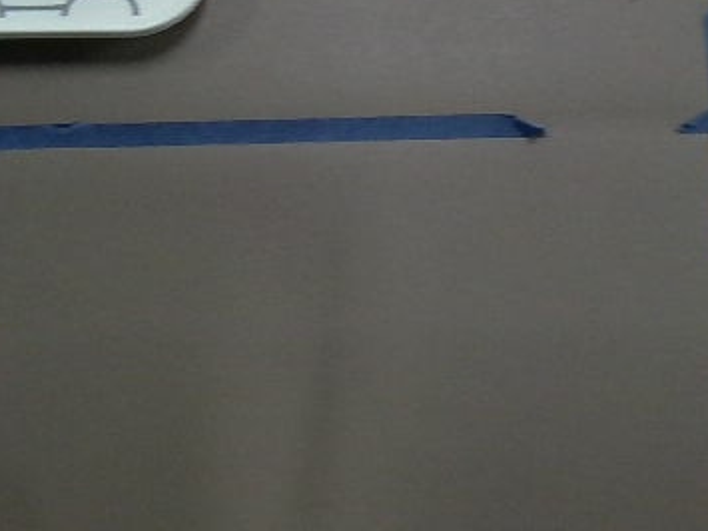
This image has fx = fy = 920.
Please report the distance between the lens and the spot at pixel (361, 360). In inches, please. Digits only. 14.2
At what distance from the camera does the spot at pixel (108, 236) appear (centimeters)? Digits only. 35.7
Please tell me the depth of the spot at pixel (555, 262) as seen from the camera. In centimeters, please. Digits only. 36.9
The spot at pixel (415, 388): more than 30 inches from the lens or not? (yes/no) no
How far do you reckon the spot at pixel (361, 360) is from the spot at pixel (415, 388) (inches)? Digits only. 0.9
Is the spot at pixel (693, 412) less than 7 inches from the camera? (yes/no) no
